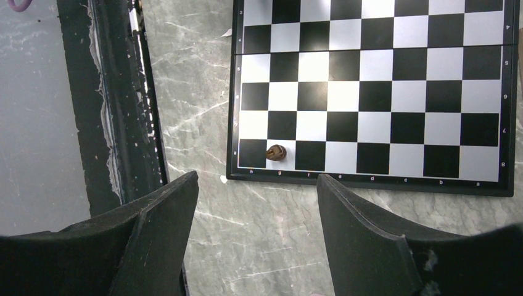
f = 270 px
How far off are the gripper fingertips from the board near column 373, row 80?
It measures 0.188 m.
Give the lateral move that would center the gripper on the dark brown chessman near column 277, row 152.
Around 0.016 m right.
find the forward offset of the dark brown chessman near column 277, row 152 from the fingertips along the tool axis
0.079 m in the pointing direction.
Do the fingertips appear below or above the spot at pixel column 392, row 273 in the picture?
The fingertips appear above the spot at pixel column 392, row 273 in the picture.
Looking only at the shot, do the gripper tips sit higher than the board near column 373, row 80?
No.
